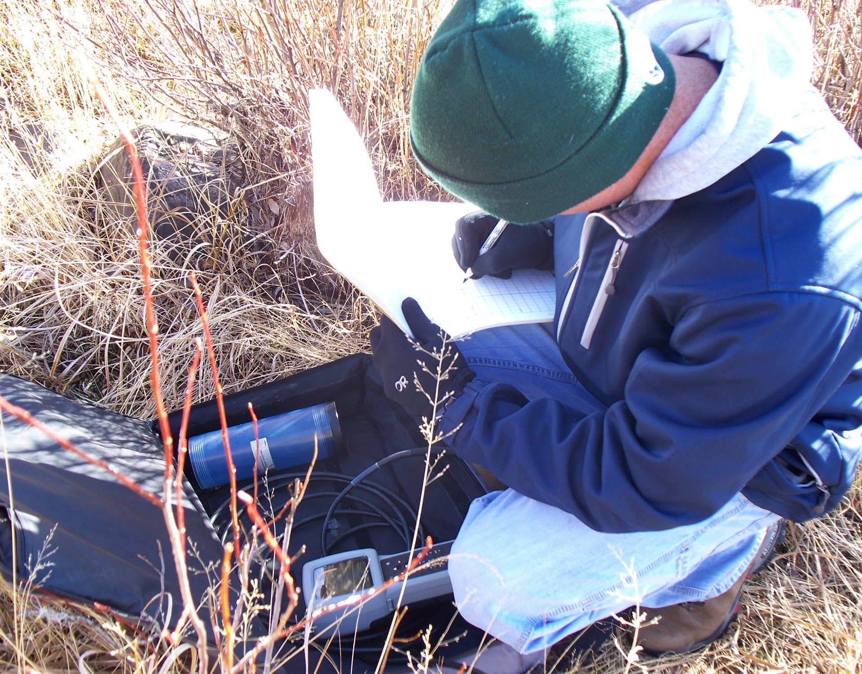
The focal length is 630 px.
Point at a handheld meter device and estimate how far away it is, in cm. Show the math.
Pixel: (361, 583)
Edge pixels: (306, 599), (447, 569)
Size in pixels = √((447 - 306)² + (599 - 569)²) = 144 px
Actual size ≈ 19.9 cm
Distance = focal length · actual size / size in pixels = 630 · 19.9 / 144 = 87.1 cm
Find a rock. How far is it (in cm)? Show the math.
Pixel: (175, 184)
Edge pixels: (99, 170), (240, 196)
Size in pixels = √((240 - 99)² + (196 - 170)²) = 143 px
Actual size ≈ 29.4 cm
Distance = focal length · actual size / size in pixels = 630 · 29.4 / 143 = 129.5 cm
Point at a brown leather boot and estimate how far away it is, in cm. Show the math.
Pixel: (701, 614)
Edge pixels: (648, 654), (783, 537)
Size in pixels = √((783 - 648)² + (654 - 537)²) = 179 px
Actual size ≈ 24.8 cm
Distance = focal length · actual size / size in pixels = 630 · 24.8 / 179 = 87.3 cm
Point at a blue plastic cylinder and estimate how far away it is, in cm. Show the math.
Pixel: (273, 445)
Edge pixels: (192, 464), (339, 426)
Size in pixels = √((339 - 192)² + (464 - 426)²) = 152 px
Actual size ≈ 24.5 cm
Distance = focal length · actual size / size in pixels = 630 · 24.5 / 152 = 101.5 cm
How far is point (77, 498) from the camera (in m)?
0.802
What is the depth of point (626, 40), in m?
0.569
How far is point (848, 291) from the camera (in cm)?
56.1
